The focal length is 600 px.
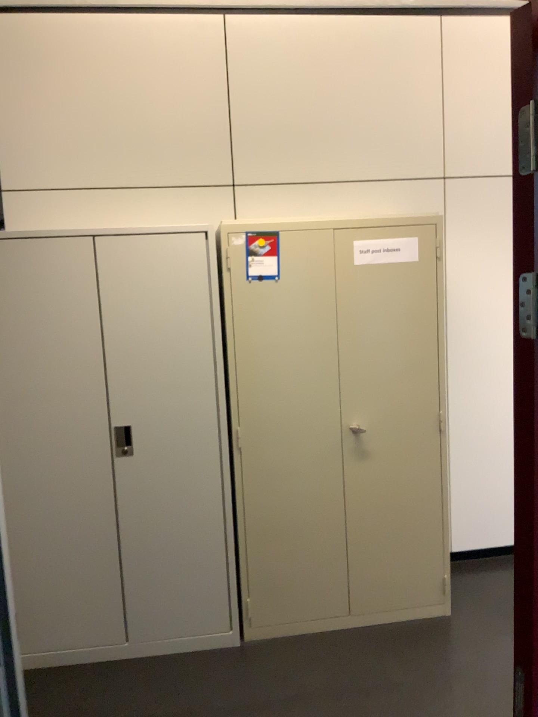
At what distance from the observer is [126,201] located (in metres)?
2.98

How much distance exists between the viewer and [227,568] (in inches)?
106

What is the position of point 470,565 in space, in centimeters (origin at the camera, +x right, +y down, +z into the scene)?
(115, 122, 339)

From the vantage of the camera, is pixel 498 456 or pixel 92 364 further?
pixel 498 456

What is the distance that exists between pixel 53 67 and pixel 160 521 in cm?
219

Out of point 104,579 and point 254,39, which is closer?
point 104,579

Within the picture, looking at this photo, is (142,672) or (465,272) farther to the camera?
(465,272)

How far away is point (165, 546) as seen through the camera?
2.64 meters

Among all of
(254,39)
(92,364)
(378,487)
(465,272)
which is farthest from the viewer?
(465,272)

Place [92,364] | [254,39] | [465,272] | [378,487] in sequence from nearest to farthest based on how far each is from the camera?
[92,364], [378,487], [254,39], [465,272]

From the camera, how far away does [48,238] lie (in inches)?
97.4

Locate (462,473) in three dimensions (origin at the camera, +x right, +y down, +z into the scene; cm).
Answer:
(107, 68, 330)

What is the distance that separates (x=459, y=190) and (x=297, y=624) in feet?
7.71

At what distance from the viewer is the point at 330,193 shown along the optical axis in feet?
10.3

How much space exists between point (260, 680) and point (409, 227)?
2035mm

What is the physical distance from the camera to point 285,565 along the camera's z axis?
9.06 feet

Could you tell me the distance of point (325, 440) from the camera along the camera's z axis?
272 cm

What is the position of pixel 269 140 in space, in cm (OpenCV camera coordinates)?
(1, -107, 306)

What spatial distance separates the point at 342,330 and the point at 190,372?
70 centimetres

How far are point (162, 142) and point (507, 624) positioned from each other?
2832 mm

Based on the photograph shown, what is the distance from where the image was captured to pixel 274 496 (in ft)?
8.93

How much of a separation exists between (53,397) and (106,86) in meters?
1.53

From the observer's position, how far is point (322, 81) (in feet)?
10.1
